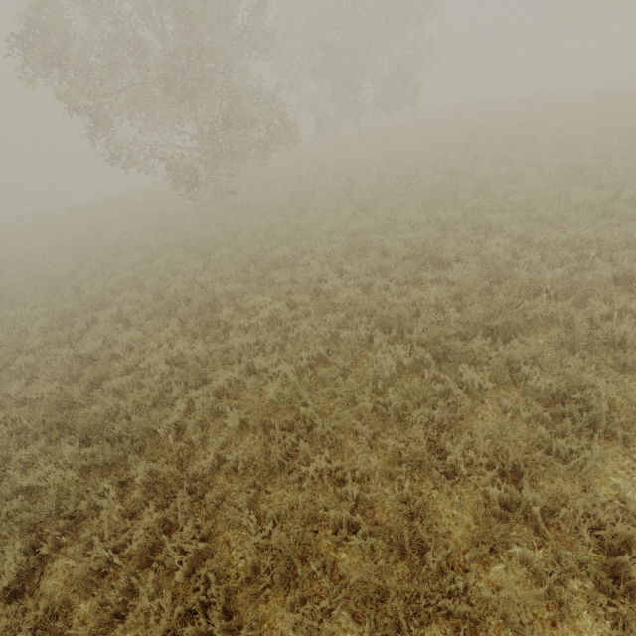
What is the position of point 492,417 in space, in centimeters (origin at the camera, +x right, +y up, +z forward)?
(254, -145, 463)

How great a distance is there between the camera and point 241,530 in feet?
13.5

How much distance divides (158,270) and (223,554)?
1024cm

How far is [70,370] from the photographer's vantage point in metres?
7.40

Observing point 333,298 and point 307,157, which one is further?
point 307,157

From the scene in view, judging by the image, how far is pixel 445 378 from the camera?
5.21m

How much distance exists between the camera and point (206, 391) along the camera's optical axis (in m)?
5.94

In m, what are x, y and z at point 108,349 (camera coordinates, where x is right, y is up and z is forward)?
(-5.60, -0.84, 8.51)

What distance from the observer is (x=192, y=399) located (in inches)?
237

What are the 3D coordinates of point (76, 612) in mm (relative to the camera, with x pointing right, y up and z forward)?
(-2867, -3491, 3768)

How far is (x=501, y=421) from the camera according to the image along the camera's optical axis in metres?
4.55

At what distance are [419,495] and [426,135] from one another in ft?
76.8

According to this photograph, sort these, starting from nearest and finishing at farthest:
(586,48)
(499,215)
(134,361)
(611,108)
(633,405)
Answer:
(633,405) → (134,361) → (499,215) → (611,108) → (586,48)

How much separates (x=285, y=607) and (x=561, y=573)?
2752mm

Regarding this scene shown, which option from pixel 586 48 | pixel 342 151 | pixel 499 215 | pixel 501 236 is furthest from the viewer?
pixel 586 48

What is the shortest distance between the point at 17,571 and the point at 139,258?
11.2 m

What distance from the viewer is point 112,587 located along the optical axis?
3.76 metres

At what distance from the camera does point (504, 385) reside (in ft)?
16.5

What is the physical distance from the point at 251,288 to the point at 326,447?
5.83m

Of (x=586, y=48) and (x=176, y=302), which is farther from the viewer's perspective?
(x=586, y=48)

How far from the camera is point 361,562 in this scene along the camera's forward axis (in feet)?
11.7

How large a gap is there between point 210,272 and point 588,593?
32.0 feet

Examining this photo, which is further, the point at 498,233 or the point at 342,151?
the point at 342,151
